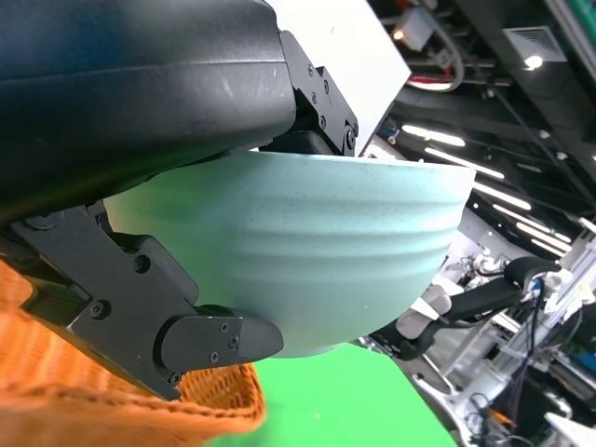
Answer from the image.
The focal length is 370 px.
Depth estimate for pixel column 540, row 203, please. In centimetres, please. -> 539.8 centimeters
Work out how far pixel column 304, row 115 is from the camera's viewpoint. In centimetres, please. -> 13.2 centimeters
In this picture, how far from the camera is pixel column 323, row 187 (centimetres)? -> 12.7 centimeters
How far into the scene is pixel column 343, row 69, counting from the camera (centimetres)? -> 207.9 centimeters
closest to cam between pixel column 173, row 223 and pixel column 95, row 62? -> pixel column 95, row 62
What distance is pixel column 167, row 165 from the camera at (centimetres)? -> 8.0 centimeters
